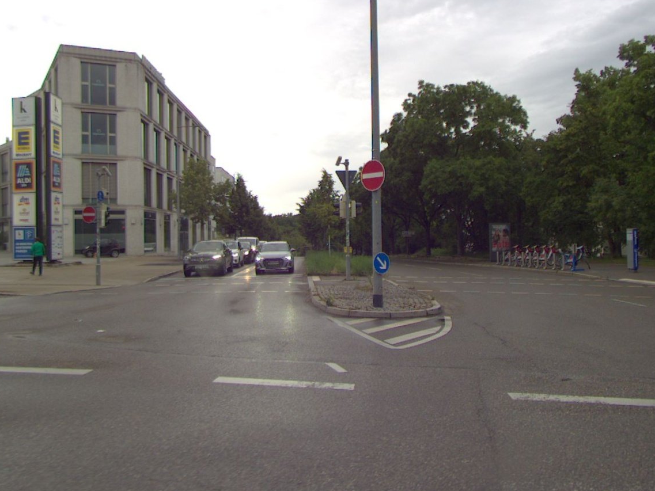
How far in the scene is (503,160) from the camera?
138ft

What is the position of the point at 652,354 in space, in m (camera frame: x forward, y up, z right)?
(7.52, -1.33, 4.11)

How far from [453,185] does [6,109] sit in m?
30.5

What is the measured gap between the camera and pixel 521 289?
16.0 metres

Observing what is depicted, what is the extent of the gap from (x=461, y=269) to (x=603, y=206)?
1233 centimetres

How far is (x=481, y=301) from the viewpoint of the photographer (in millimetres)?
12836

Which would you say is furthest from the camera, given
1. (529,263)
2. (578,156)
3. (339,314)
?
(578,156)

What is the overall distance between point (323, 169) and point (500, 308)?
3585cm

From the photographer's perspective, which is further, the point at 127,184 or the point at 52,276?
the point at 127,184

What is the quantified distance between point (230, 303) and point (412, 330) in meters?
4.87

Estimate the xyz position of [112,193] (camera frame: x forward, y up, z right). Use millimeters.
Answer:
(46219, 4186, -18023)

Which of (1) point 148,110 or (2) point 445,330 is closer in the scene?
(2) point 445,330

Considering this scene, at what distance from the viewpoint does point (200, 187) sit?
4398 centimetres

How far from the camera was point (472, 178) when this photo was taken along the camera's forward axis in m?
38.8

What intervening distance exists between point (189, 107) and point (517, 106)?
43070 mm

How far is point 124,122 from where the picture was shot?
46183 mm

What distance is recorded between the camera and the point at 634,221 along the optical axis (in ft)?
101

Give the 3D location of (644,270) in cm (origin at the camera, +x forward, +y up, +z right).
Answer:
(2359, -92, 1263)

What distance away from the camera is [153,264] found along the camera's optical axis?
28339 millimetres

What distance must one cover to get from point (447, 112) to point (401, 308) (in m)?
34.9

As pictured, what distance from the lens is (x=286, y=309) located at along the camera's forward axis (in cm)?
1116

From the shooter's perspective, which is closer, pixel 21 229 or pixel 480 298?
pixel 480 298

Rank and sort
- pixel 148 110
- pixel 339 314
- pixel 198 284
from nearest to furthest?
pixel 339 314, pixel 198 284, pixel 148 110
